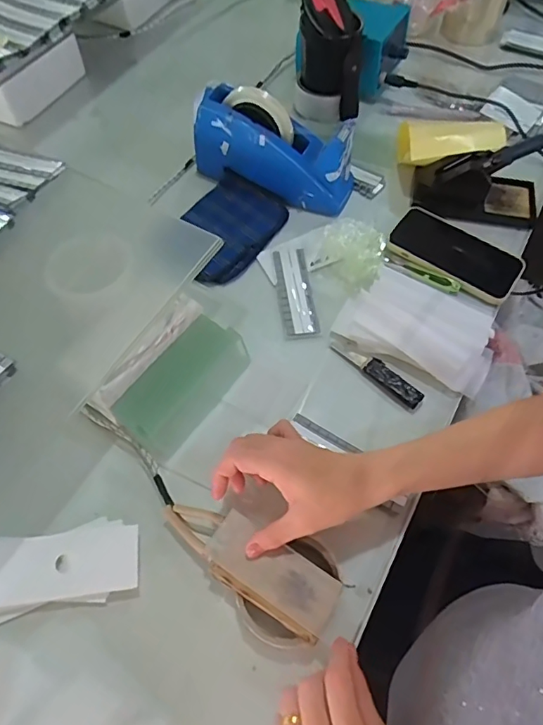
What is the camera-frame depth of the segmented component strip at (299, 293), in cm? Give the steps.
Edge pixels: (285, 249), (303, 337)
Actual size across the line of sight ≈ 10.9 cm
Size in pixels = sqrt((303 - 285)^2 + (337 - 249)^2) = 90 px
Focal length ≈ 490 px
Distance from the camera = focal length * actual size / size in pixels = 490 * 10.9 / 90 = 59.3 cm
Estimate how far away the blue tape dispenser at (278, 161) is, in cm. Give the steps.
Edge pixels: (193, 131), (352, 176)
Actual size across the line of sight ≈ 21.6 cm
Size in pixels = sqrt((352 - 193)^2 + (176 - 131)^2) = 165 px
Distance from the camera = focal length * actual size / size in pixels = 490 * 21.6 / 165 = 64.1 cm
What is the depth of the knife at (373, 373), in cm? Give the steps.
Edge pixels: (335, 340), (418, 406)
Actual size across the line of sight ≈ 11.6 cm
Size in pixels = sqrt((418 - 335)^2 + (406 - 340)^2) = 106 px
Distance from the camera = focal length * actual size / size in pixels = 490 * 11.6 / 106 = 53.6 cm
